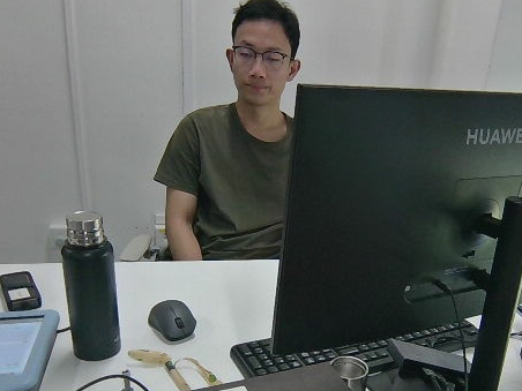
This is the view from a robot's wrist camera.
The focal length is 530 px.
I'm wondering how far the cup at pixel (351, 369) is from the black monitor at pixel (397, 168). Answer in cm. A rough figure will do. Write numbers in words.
thirty-three centimetres
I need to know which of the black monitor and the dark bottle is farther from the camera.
the dark bottle
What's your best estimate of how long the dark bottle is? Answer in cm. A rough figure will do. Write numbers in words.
twenty-three centimetres
